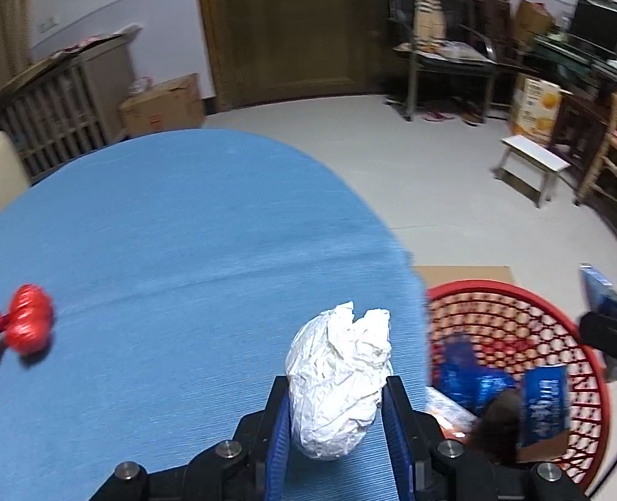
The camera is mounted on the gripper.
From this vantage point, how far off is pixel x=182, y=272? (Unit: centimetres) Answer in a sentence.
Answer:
Relative to the camera, pixel x=182, y=272 sits at a depth of 28.9 centimetres.
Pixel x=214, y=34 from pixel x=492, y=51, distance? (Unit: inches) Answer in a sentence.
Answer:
The vector from pixel x=214, y=34 to pixel x=492, y=51 has a length of 72.1 inches.
